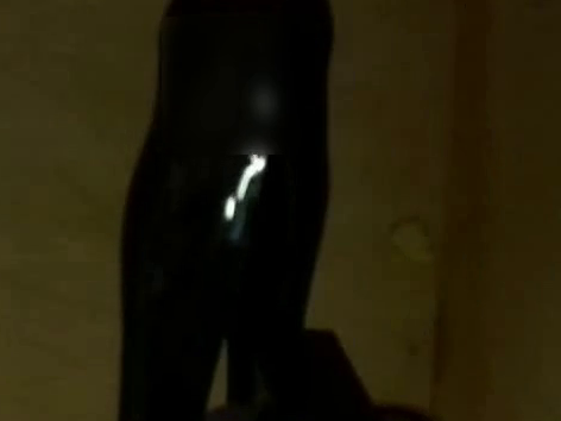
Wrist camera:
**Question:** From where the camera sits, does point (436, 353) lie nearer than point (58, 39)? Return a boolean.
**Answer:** False

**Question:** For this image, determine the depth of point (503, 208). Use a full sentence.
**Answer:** Measured from the camera, point (503, 208) is 216 mm away.

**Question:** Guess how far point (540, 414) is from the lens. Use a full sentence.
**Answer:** Point (540, 414) lies at roughly 204 mm from the camera.

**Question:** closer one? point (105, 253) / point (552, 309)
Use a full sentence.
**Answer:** The nearer to the camera, of point (105, 253) and point (552, 309), is point (552, 309).

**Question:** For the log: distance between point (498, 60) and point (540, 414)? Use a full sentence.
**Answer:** The Euclidean distance from point (498, 60) to point (540, 414) measures 80 mm.

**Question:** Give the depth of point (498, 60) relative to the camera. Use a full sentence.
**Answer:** The distance from the camera to point (498, 60) is 213 mm.

